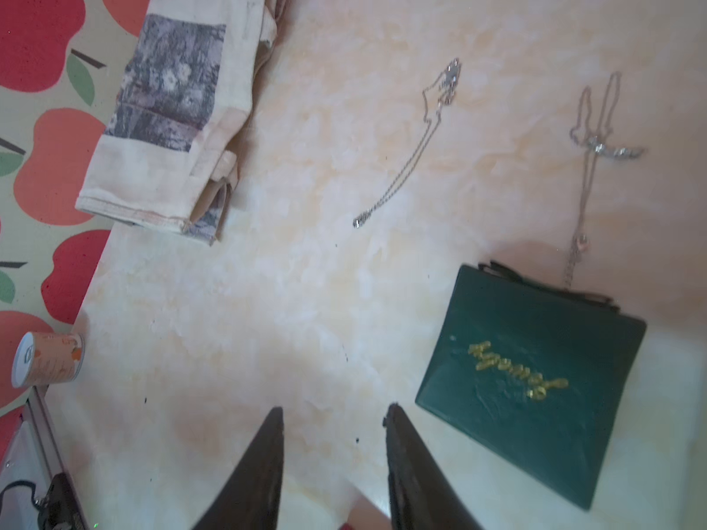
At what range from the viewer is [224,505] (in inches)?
2.40

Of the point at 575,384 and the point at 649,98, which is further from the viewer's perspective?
the point at 649,98

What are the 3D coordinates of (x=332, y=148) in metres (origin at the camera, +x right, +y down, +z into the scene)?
(-0.022, -0.111, 0.298)

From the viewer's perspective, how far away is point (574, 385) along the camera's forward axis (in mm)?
154

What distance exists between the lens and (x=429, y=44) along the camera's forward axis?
0.888 feet

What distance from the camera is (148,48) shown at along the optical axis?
1.179ft

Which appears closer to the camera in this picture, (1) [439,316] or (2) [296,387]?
(1) [439,316]

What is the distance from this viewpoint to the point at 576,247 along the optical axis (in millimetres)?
195

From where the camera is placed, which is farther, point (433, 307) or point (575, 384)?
point (433, 307)

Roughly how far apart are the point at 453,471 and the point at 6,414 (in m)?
0.767

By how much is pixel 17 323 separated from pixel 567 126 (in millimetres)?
788

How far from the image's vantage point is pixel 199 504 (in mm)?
285

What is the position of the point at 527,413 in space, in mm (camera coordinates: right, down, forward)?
(87, 70, 160)

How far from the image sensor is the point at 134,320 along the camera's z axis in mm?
403

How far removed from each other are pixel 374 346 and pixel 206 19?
421 mm

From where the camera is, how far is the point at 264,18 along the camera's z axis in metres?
0.335

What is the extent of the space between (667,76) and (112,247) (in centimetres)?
67.5

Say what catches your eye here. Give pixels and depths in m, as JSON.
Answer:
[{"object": "tabletop", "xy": [227, 320], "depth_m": 0.317}, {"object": "shut green box", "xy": [535, 382], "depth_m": 0.161}]
